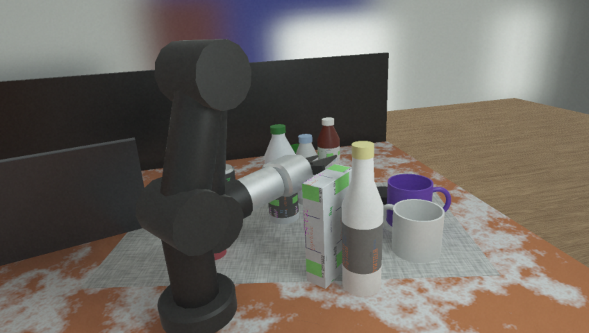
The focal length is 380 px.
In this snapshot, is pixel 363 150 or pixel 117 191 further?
pixel 117 191

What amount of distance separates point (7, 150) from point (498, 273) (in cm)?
126.0

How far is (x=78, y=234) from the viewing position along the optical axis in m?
0.736

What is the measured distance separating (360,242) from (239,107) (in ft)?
2.463

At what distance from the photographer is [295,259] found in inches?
26.21

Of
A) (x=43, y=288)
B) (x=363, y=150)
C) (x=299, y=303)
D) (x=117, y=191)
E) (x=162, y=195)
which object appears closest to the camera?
(x=162, y=195)

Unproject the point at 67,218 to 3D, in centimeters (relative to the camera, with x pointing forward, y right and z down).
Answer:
(70.3, -42.6, 9.7)

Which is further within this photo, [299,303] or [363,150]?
[299,303]

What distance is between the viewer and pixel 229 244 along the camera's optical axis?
1.793ft

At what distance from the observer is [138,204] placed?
489 mm

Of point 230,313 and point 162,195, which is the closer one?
point 162,195

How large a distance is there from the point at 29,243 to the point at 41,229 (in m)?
0.037

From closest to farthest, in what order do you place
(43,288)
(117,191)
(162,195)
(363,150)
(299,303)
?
1. (162,195)
2. (363,150)
3. (299,303)
4. (43,288)
5. (117,191)

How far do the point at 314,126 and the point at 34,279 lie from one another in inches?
33.63

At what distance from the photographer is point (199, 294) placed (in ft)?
1.666

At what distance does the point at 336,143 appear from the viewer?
3.020ft

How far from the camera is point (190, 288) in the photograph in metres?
0.500

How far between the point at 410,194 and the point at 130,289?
1.679ft

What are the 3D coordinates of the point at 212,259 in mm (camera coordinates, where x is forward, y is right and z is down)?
(515, -113, 128)

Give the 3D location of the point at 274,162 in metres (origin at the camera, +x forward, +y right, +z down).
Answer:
(0.637, -0.034, -0.006)

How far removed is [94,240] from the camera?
2.494 ft

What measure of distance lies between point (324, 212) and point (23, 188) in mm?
508

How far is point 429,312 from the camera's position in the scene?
1.734ft
